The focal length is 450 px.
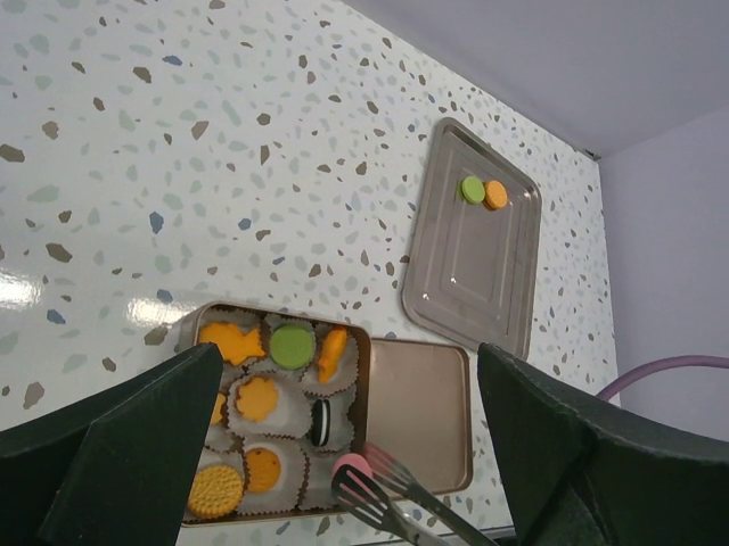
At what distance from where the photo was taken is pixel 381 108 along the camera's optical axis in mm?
633

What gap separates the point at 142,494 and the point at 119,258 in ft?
1.18

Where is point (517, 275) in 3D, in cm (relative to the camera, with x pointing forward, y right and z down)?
(73.3, 24.1, -0.1)

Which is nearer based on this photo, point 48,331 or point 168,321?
point 48,331

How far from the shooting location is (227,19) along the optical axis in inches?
20.42

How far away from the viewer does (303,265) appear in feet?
1.68

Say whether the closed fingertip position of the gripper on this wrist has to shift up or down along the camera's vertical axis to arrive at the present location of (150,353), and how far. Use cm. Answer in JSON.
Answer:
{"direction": "down", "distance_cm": 4.5}

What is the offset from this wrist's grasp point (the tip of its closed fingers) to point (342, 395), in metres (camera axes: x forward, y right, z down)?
(0.325, -0.023, 0.102)

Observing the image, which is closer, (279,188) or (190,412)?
(190,412)

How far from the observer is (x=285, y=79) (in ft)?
1.80

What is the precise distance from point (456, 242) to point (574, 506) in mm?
599

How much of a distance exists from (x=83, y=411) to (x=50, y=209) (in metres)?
0.38

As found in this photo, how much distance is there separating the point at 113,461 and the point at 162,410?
0.02 metres

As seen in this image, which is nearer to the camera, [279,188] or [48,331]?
[48,331]

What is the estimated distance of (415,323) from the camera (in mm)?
586

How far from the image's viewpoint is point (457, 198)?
2.252 feet

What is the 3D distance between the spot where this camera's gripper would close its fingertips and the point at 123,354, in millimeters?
323

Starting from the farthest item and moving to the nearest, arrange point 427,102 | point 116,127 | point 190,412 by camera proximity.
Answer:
point 427,102 > point 116,127 > point 190,412

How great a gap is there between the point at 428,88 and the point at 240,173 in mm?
369

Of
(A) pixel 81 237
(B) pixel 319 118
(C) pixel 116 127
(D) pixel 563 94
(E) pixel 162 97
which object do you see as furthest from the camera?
(D) pixel 563 94

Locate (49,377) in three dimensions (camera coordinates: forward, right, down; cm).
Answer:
(35.5, -26.1, 8.1)

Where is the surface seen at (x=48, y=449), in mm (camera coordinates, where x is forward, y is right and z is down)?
(68, -50, 27)

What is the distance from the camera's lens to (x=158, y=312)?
412 mm

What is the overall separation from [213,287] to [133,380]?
0.35 meters

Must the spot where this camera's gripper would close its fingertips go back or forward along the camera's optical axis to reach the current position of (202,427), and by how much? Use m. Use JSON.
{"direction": "back", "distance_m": 0.018}

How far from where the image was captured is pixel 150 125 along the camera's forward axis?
17.44 inches

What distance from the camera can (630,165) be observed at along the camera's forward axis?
967 millimetres
